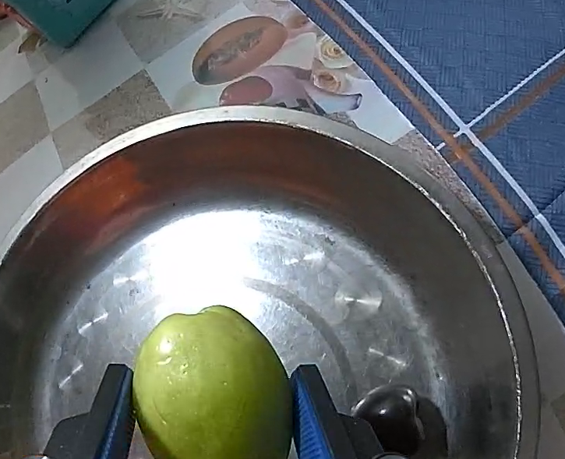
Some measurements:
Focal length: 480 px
(1) Calculate the distance from the point at (521,245) to the point at (549,145).
A. 2 in B. 3 in
Solution: A
(2) I'd like the distance from the camera to the point at (121,191).
A. 15 in B. 8 in
Solution: B
(3) How far is the point at (443,267) from me, looking through this camera?
A. 6 in B. 11 in
Solution: A
(4) Is the point at (394,263) more distant from the camera than 20 in?
A. No B. Yes
Solution: A
(5) How far off is the point at (521,245) from whoever took this picture?
A. 5 in B. 7 in
Solution: B
